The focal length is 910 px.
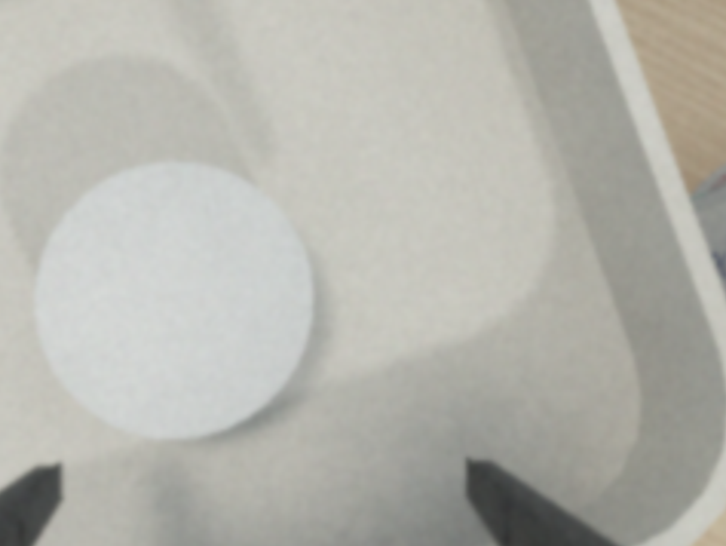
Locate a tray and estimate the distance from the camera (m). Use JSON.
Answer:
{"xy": [90, 38], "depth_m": 0.223}

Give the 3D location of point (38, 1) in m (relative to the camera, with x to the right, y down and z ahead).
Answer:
(-0.081, -0.067, 0.222)

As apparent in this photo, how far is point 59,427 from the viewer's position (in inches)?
8.27

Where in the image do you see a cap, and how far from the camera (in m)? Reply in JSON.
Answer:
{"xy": [173, 299], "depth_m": 0.185}

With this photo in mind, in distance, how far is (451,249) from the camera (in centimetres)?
22.6

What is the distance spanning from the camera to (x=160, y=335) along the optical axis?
0.184 metres

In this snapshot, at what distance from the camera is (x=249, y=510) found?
213mm

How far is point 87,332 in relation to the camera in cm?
18.3

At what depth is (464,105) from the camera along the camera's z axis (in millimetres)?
230

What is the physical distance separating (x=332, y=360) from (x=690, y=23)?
0.408 ft

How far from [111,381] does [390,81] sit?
0.102m

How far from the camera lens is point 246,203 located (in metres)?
0.190

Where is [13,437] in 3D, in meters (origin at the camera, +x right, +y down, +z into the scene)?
(-0.083, 0.039, 0.209)

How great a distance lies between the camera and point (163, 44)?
0.224 metres
